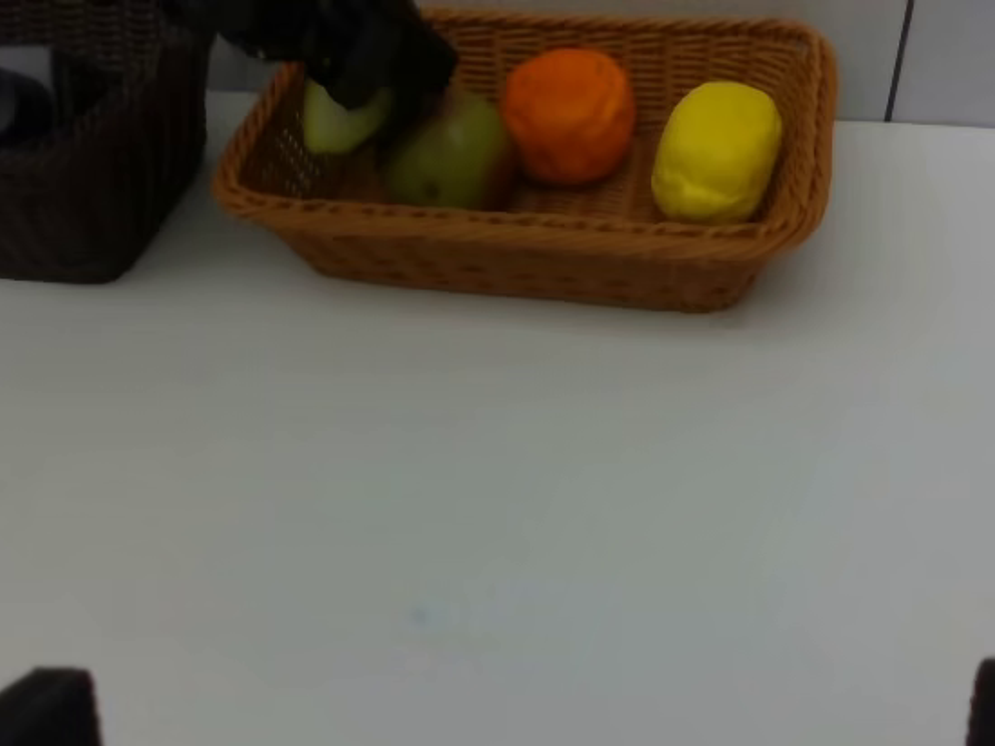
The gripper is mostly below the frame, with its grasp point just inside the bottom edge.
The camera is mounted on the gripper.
**How far is the tan basket at (597, 245) from my fingertips?
(A) 100 millimetres (B) 388 millimetres (C) 197 millimetres**
B

